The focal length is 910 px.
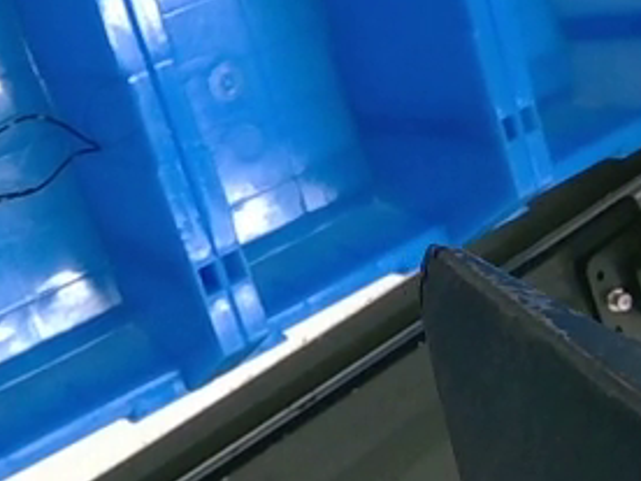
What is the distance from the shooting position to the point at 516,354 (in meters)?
0.12

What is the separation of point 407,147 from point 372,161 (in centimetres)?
3.4

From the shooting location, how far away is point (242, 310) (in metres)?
0.35

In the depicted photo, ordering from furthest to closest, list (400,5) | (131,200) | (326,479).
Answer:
(326,479) → (400,5) → (131,200)

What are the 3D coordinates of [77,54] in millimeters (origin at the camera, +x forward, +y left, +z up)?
(341, 94, 72)

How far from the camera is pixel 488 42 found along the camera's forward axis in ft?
1.29

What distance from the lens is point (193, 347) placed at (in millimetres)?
372

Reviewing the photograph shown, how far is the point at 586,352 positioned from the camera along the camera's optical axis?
0.10 m

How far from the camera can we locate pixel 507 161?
16.19 inches

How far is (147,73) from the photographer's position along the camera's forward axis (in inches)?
12.45

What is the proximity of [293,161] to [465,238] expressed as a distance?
94 millimetres

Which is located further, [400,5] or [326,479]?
[326,479]

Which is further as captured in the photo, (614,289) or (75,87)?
(614,289)

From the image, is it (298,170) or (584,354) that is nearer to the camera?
(584,354)

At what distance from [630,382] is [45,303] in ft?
1.18

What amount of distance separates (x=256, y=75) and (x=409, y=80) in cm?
7.7

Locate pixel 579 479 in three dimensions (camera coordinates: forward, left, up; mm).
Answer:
(100, -26, -24)

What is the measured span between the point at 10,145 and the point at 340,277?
167mm

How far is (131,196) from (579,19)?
31.0cm

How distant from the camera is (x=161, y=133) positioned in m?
0.32

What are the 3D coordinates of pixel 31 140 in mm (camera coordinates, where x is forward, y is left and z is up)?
(400, 132, 45)

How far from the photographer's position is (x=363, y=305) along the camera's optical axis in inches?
20.48

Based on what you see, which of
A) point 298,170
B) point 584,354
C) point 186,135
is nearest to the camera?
point 584,354
